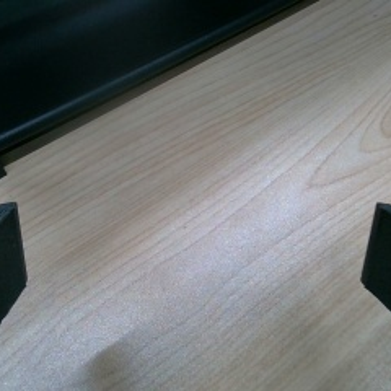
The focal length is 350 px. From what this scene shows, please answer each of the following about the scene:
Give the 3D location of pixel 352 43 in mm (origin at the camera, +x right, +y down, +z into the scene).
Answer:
(79, -78, 189)

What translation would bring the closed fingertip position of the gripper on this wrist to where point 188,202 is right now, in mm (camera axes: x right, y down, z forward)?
(-1, -4, 17)

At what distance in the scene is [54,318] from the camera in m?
0.104

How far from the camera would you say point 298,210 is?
5.08 inches

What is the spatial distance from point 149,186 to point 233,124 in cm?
4.8

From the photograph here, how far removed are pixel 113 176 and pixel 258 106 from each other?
7.2 cm

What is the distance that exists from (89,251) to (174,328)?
0.128 feet

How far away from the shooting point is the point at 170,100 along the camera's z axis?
6.48 inches

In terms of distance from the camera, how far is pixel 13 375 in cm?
9.5

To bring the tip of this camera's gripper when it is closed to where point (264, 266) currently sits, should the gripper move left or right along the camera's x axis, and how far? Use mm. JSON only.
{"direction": "right", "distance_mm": 24}

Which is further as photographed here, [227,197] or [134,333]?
[227,197]

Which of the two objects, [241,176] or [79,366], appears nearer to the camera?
[79,366]

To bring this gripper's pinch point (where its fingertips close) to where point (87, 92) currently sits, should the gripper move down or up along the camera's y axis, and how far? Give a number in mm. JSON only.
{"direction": "up", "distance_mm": 52}

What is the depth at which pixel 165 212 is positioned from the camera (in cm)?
12.8

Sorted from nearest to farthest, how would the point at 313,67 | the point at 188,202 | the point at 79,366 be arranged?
the point at 79,366 → the point at 188,202 → the point at 313,67

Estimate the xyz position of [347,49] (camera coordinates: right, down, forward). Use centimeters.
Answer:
(7.6, -7.3, 18.6)

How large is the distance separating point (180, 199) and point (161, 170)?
0.052 ft

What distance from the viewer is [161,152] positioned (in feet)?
0.477

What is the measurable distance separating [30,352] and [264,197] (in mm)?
92

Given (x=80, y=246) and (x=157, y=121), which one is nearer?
(x=80, y=246)

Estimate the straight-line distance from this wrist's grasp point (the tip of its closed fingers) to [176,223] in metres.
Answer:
0.013

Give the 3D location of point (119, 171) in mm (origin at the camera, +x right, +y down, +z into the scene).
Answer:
(-31, -9, 139)

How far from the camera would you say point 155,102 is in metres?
0.164

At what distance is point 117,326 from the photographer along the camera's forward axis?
103 mm

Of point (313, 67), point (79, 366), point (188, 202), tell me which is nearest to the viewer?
point (79, 366)

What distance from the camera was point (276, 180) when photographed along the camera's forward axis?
13.7cm
